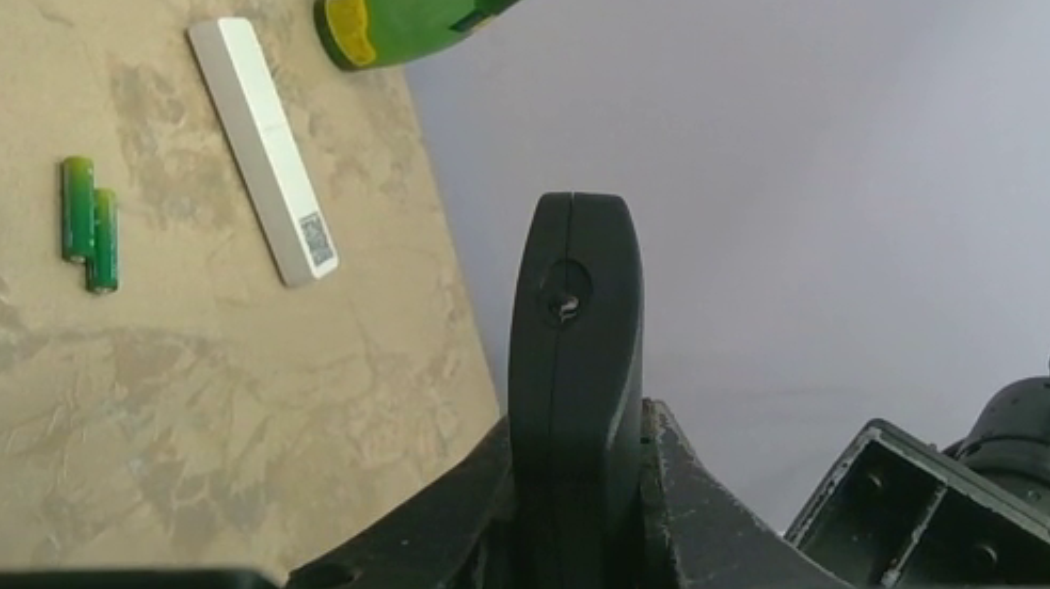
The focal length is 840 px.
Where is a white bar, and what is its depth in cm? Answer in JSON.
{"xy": [227, 45], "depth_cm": 43.6}
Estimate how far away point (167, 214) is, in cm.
38.8
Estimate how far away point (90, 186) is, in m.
0.332
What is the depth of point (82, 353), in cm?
32.0
